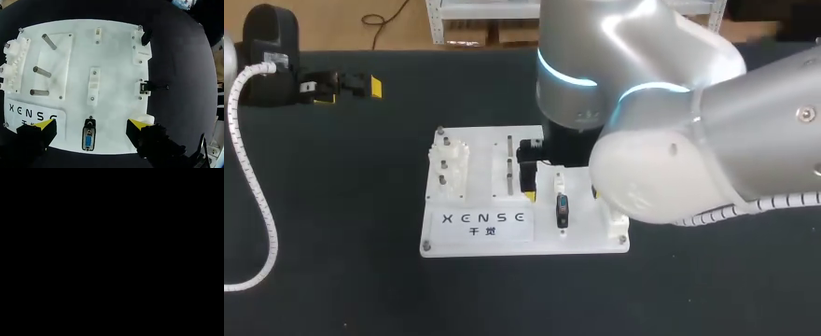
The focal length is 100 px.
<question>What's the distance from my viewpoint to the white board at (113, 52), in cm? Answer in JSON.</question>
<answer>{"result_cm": 16.4}</answer>
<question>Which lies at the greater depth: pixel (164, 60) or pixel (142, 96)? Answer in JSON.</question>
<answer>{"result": "pixel (164, 60)"}</answer>
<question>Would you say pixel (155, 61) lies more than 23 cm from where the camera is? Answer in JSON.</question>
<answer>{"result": false}</answer>
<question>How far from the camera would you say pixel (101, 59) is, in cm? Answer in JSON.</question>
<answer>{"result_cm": 15.9}</answer>
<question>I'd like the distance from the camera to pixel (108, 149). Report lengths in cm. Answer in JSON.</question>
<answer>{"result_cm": 14.5}</answer>
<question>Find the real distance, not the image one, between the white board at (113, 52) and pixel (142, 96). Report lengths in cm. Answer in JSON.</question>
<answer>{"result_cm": 8.9}</answer>
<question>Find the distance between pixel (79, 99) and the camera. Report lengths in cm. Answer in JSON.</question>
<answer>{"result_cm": 14.6}</answer>
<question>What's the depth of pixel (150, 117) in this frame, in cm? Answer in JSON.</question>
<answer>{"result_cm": 13.0}</answer>
